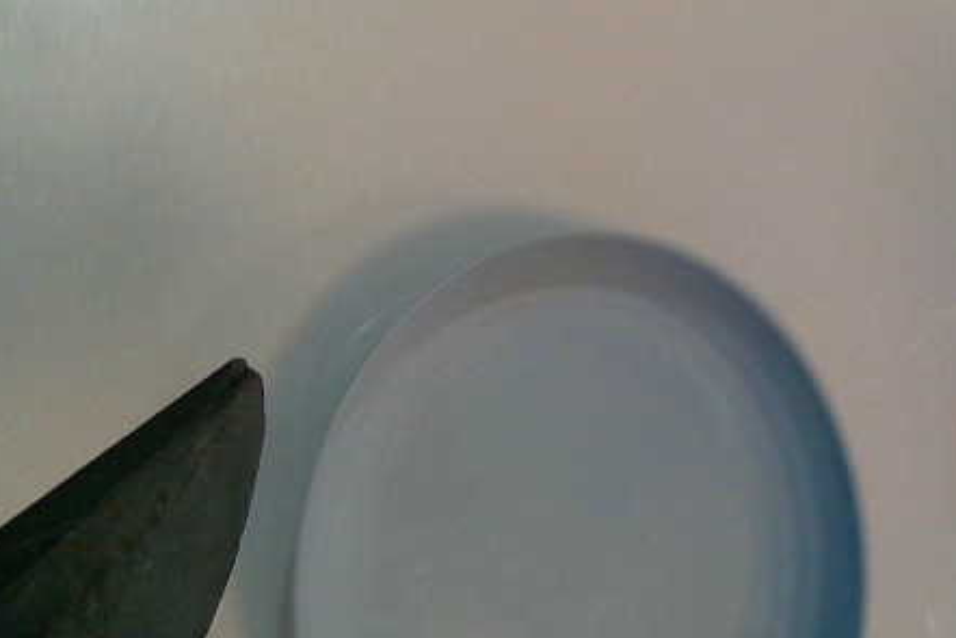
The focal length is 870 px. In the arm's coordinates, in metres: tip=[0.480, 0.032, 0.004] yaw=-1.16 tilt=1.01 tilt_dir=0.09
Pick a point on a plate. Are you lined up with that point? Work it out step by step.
Plate: at (582, 513)
Where the gripper would land if lowered vertically: (283, 504)
Error right in the image: about 0.095 m
Error up in the image: about 0.003 m
Image right, in the arm's axes = (cos(yaw), sin(yaw)) = (cos(-1.16), sin(-1.16)) = (0.399, -0.917)
Image up, in the arm's axes = (-sin(yaw), cos(yaw)) = (0.917, 0.399)
Move = error right * image right + error up * image up = 0.095 * (0.399, -0.917) + 0.003 * (0.917, 0.399) = (0.041, -0.086) m
Target = tip + move = (0.480, 0.032) + (0.041, -0.086) = (0.521, -0.054) m
Distance to move = sqrt(0.041^2 + (-0.086)^2) = 0.095 m
Lined up (within 0.02 m)? 0.095 >= 0.02, so no
